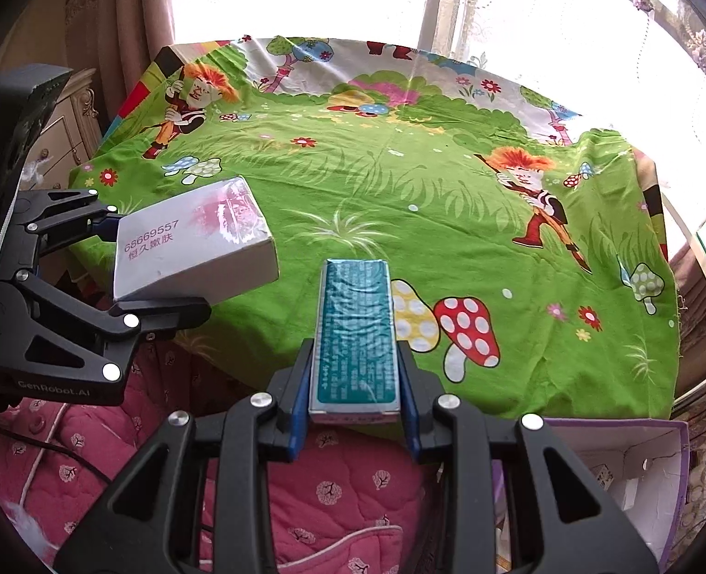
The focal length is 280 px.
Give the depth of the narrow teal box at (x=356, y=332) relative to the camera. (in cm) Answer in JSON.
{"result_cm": 10.4}
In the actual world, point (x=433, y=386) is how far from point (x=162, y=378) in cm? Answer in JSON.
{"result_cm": 27.5}
